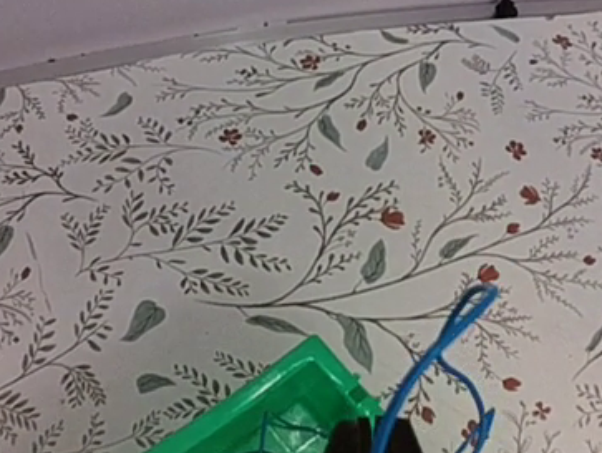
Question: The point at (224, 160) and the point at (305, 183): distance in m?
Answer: roughly 0.059 metres

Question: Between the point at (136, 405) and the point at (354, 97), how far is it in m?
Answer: roughly 0.267 metres

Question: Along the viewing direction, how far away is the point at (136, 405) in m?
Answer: roughly 0.315 metres

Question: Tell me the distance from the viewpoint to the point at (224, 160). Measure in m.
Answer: roughly 0.390 metres

